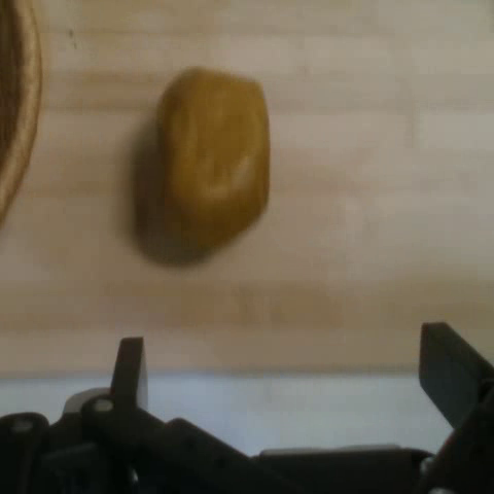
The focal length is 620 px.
For the yellow-brown potato near (x=213, y=133), the width is 5.0 centimeters.
The maximum extent of the yellow-brown potato near (x=213, y=133) is roughly 8.6 centimeters.
The range from the camera to the yellow-brown potato near (x=213, y=133) is 29.4 centimeters.
